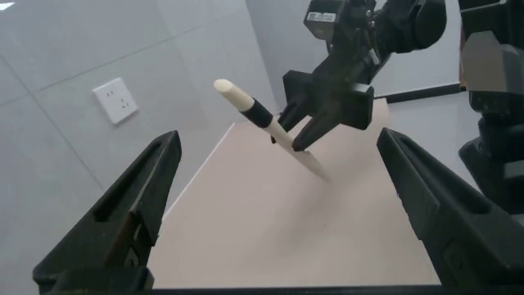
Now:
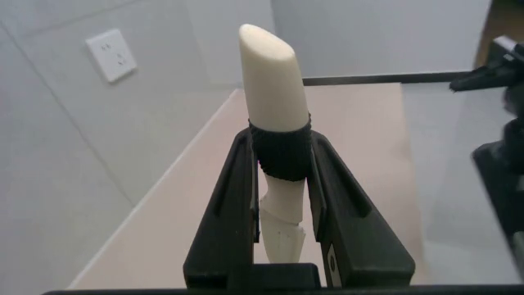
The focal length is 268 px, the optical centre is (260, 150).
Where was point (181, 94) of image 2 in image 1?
[181, 132]
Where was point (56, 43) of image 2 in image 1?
[66, 93]
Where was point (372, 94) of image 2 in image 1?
hidden
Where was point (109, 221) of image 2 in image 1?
hidden
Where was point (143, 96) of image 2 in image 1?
[145, 135]
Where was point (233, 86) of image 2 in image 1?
[230, 122]
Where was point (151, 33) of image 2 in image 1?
[151, 79]
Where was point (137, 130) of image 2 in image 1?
hidden
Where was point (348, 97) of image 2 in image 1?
hidden
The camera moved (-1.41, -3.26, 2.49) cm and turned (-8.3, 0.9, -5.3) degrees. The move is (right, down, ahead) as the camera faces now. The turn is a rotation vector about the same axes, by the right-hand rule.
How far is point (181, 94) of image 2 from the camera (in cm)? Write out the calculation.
Same point in image 1: (181, 132)
Lens distortion: small
With the camera's turn undone = (181, 132) rotated by (8.3, -0.9, 5.3) degrees = (178, 85)
Parallax in y = 85 - 94 = -9 px, too small to triangulate
Estimated depth ≈ 74.9 cm
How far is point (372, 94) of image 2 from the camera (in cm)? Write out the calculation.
Same point in image 1: hidden, so can't triangulate
Estimated depth ≈ 84.5 cm
